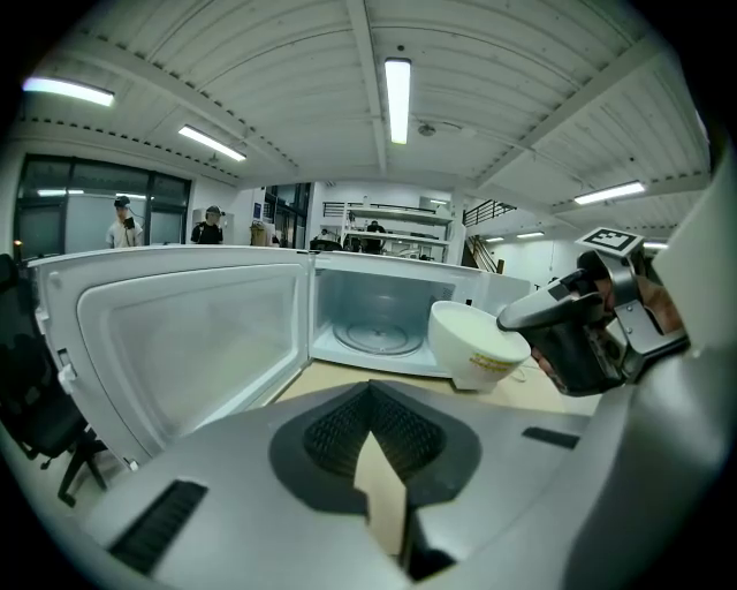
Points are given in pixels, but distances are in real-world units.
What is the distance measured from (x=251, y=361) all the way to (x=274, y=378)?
64mm

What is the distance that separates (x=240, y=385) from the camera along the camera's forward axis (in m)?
0.20

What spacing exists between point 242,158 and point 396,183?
287.2cm

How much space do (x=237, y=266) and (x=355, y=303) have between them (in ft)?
1.50

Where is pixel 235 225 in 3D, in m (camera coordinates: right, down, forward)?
(-3.258, -1.718, 3.566)

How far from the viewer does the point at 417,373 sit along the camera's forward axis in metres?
0.37

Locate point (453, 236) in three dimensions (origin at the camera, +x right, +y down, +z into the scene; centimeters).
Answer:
(160.2, -107.9, 298.3)

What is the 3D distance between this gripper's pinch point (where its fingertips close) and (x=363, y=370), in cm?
31.2

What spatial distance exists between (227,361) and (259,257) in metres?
0.14

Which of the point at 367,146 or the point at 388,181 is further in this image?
the point at 388,181

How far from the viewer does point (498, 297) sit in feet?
0.91

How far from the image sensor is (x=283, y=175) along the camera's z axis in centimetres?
334.4

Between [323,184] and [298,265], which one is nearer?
[298,265]

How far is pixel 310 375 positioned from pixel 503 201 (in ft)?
14.40

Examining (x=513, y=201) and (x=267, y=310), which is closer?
(x=267, y=310)

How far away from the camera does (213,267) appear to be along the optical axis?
153 mm

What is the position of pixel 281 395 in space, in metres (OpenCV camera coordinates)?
(-0.162, 0.192, 0.284)

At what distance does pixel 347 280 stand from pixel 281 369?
0.38 meters

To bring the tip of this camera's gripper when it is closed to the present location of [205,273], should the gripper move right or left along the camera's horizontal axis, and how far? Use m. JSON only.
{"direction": "left", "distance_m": 0.176}

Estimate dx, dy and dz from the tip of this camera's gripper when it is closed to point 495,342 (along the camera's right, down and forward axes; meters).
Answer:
(0.120, -0.005, 0.038)

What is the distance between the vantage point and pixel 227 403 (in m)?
0.18

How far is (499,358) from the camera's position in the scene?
109 mm

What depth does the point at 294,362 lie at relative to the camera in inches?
12.78

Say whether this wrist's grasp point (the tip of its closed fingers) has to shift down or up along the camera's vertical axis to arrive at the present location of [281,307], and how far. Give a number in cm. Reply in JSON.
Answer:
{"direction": "up", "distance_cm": 3.2}

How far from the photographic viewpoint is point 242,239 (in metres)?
3.84

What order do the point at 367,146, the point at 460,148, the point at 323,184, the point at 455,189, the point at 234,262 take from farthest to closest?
the point at 323,184, the point at 455,189, the point at 367,146, the point at 460,148, the point at 234,262

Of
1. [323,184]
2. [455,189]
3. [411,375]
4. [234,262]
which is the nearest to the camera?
[234,262]
